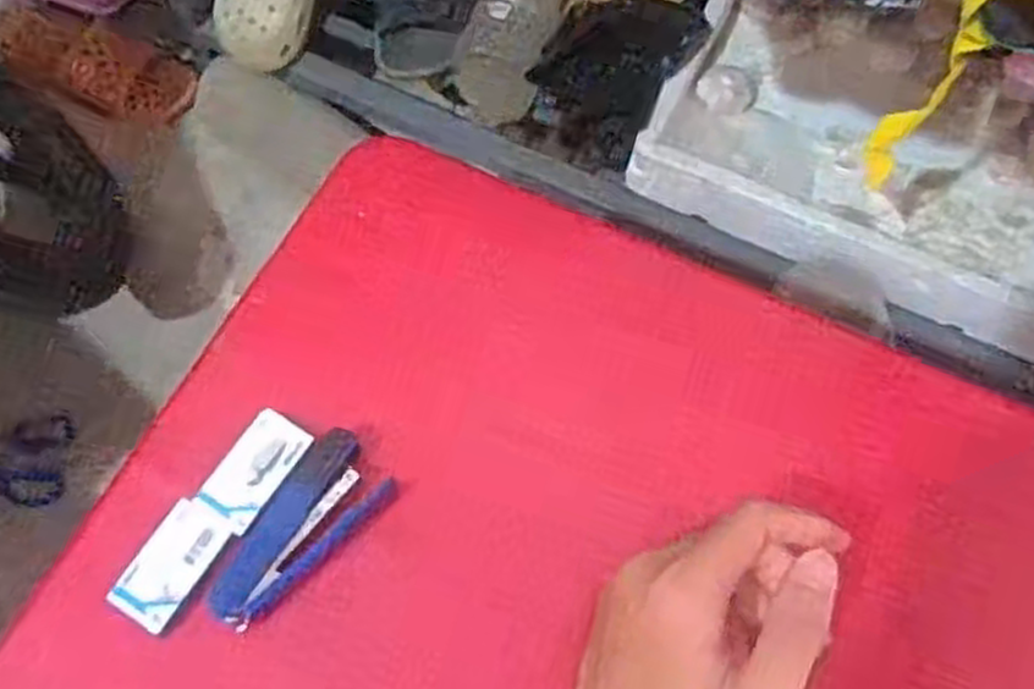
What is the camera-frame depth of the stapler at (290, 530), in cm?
42.7
